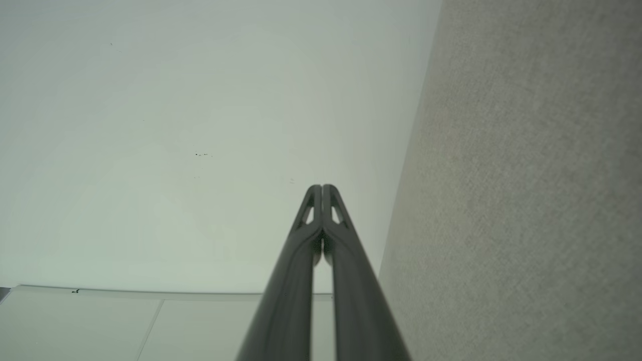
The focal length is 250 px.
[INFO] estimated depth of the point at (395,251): 425 millimetres
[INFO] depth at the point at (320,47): 446 millimetres
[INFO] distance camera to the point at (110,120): 494 millimetres
